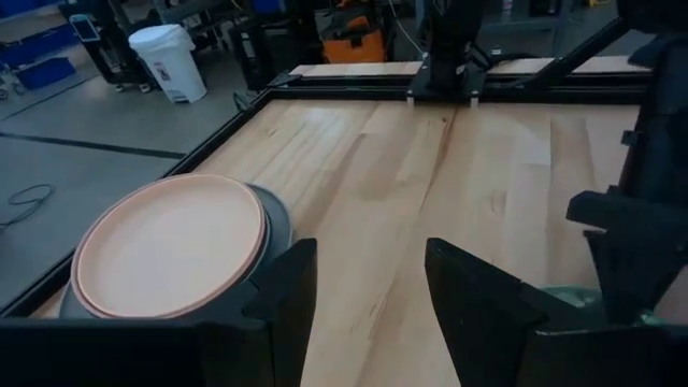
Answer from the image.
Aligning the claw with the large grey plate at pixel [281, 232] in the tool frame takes 89 mm left and 127 mm down.
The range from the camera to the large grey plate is 418 mm.
